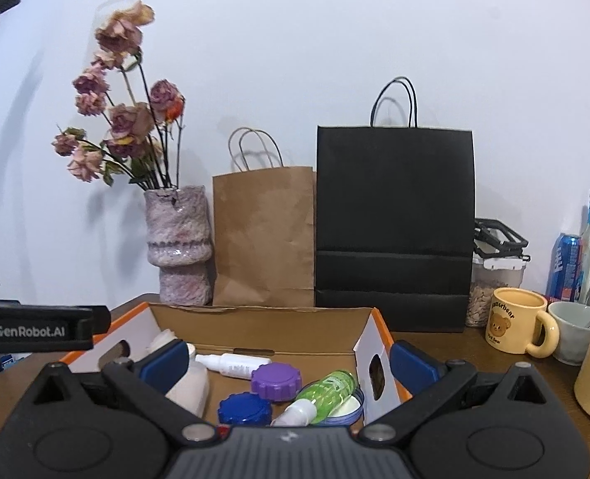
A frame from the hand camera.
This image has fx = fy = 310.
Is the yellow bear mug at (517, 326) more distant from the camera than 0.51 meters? nope
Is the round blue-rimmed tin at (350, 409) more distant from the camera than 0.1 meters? yep
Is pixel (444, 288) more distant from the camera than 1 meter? nope
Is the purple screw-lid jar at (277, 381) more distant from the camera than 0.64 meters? nope
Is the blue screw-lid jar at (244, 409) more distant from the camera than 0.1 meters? yep
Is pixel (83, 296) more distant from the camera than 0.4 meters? yep
